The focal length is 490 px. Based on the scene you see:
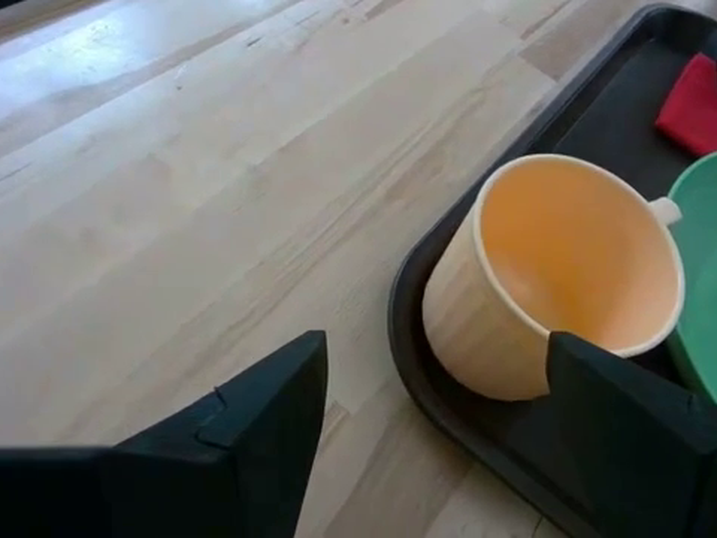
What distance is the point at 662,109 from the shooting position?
0.35 metres

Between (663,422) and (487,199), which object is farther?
(487,199)

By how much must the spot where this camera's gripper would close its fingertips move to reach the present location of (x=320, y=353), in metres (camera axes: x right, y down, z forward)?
(-0.028, -0.002, -0.006)

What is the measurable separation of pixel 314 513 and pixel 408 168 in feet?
0.65

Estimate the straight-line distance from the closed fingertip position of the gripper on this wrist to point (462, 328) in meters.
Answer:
0.09

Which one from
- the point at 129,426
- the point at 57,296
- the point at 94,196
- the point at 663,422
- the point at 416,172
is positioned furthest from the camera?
the point at 416,172

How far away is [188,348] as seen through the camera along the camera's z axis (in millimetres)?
230

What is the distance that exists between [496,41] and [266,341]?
0.30m

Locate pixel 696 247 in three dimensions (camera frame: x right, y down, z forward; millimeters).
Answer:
(215, -14, 287)

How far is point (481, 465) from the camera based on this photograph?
20.7 cm

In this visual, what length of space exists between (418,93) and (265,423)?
0.30m

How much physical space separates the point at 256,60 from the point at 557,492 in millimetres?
307

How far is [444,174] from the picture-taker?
302 mm

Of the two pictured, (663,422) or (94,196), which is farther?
(94,196)

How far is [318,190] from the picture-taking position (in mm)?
281

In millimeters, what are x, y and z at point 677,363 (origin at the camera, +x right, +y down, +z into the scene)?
(163, 48, 232)

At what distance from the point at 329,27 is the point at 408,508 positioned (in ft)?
1.03

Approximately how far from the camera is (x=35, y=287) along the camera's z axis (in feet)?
0.76

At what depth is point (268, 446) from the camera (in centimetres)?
7.4

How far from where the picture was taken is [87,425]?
0.21 metres

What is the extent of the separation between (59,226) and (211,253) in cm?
7.3

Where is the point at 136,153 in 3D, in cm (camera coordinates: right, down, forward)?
(-12.0, -6.3, 27.5)

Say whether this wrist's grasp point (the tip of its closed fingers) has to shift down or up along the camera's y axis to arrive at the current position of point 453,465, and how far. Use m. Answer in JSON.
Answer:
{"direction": "down", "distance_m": 0.071}

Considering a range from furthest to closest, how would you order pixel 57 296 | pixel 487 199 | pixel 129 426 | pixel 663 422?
pixel 57 296 > pixel 129 426 > pixel 487 199 > pixel 663 422

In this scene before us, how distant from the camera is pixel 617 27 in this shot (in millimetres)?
411

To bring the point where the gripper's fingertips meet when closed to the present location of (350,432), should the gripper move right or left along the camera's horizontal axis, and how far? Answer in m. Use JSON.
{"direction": "left", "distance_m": 0.023}
